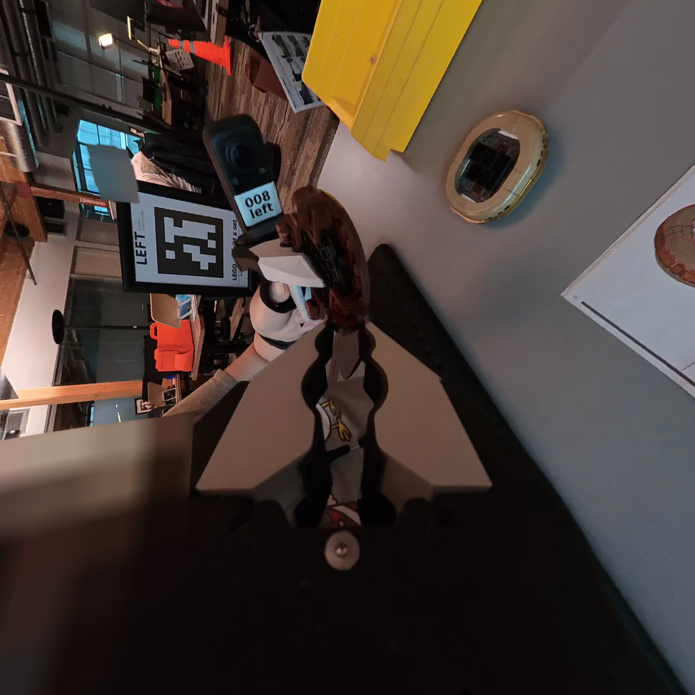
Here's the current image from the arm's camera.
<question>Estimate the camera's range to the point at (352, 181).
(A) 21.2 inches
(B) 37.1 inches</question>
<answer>(A) 21.2 inches</answer>
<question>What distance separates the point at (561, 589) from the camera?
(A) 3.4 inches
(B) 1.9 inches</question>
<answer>(B) 1.9 inches</answer>
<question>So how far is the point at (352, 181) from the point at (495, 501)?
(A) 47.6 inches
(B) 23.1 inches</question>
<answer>(B) 23.1 inches</answer>
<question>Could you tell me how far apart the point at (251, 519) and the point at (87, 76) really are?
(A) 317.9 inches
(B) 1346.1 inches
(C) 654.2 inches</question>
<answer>(A) 317.9 inches</answer>
